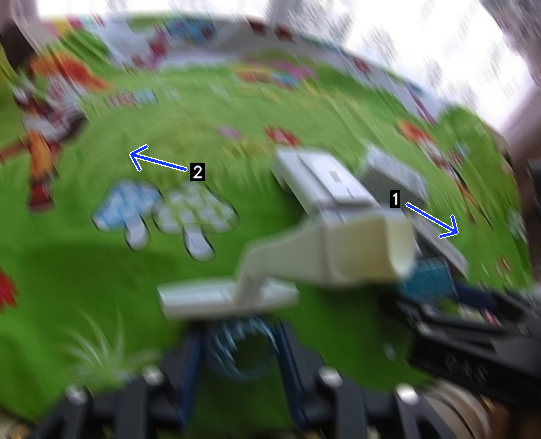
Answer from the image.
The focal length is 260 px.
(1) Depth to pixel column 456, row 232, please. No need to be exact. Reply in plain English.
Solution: The range from the camera to pixel column 456, row 232 is 277 millimetres.
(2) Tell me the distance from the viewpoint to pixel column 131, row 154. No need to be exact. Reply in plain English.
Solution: From the look of it, pixel column 131, row 154 is 205 millimetres from the camera.
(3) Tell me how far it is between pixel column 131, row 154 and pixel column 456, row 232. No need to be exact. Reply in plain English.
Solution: In the real scene, pixel column 131, row 154 and pixel column 456, row 232 are separated by 374 millimetres, point to point.
